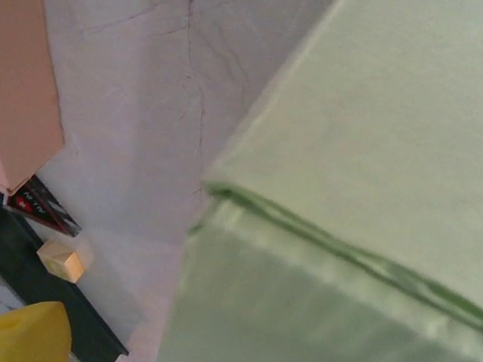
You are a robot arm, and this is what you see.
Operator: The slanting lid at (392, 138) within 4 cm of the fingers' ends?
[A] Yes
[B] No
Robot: [B]
